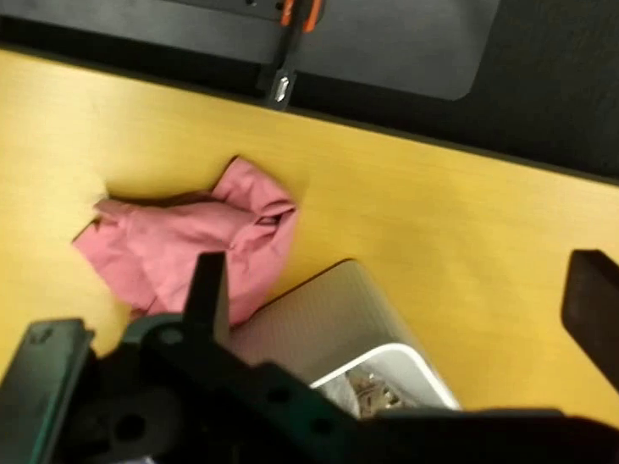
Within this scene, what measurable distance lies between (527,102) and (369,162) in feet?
3.34

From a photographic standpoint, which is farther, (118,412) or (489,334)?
(489,334)

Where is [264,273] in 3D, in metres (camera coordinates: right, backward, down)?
(-0.039, -0.543, 0.036)

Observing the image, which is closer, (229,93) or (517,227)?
(229,93)

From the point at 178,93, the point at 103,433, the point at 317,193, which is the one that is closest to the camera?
the point at 103,433

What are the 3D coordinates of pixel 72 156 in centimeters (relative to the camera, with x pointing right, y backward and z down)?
(-21.6, -55.7, -6.9)

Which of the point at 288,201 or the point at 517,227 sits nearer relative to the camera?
the point at 288,201

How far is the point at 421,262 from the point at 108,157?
331 mm

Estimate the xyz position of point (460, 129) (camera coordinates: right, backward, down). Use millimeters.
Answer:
(355, -1472, -244)

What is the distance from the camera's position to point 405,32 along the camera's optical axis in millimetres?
564

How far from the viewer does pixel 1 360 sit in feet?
2.13

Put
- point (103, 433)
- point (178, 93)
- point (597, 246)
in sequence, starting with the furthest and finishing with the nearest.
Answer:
1. point (597, 246)
2. point (178, 93)
3. point (103, 433)

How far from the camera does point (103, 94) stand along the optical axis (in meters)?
0.54

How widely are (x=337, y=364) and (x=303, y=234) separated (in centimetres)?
15.6

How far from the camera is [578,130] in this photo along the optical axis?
151.7 centimetres

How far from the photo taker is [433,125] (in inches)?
57.18

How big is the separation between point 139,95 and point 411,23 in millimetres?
253

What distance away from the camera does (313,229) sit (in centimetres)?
62.3

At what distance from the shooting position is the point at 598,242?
67.4 cm

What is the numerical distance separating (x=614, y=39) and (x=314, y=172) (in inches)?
45.43

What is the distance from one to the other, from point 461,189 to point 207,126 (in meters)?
0.26

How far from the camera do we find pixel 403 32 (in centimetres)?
56.4

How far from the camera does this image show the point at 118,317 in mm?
640
